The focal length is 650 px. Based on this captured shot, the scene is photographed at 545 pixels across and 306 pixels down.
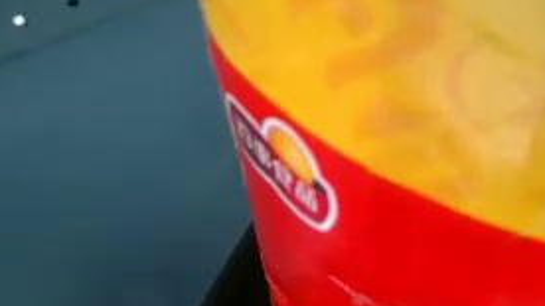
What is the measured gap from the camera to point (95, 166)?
0.303m

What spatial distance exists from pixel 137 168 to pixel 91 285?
5.6cm

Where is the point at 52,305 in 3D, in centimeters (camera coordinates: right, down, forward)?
(-8.4, 6.0, 26.8)

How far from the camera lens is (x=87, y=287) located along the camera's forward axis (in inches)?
10.68

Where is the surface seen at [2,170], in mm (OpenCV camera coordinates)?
(-113, 9, 306)

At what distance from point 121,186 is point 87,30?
0.093m

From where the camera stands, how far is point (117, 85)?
32.8 cm

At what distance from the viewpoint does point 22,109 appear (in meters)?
0.324

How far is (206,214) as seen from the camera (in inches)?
11.24

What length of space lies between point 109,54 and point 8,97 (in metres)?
0.049

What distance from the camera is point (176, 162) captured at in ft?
0.988

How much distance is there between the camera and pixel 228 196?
0.289m

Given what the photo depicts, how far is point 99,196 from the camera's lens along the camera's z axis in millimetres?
294

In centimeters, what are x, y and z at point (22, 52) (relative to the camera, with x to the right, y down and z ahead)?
(-11.4, -4.6, 33.9)

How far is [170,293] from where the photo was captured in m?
0.267
